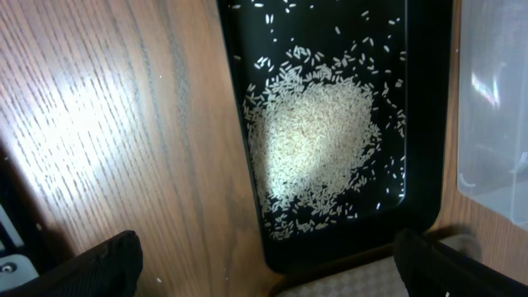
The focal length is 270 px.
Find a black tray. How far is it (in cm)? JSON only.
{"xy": [294, 254], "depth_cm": 28.0}
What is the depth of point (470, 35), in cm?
25.9
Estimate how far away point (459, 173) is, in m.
0.316
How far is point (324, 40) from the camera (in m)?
0.236
